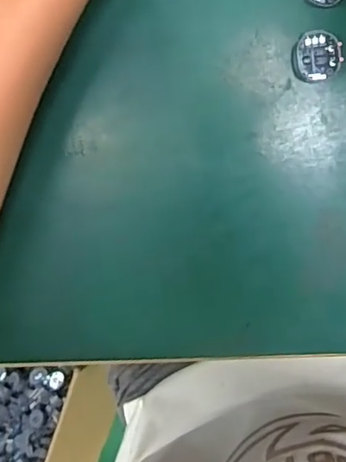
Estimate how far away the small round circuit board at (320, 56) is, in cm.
29.9
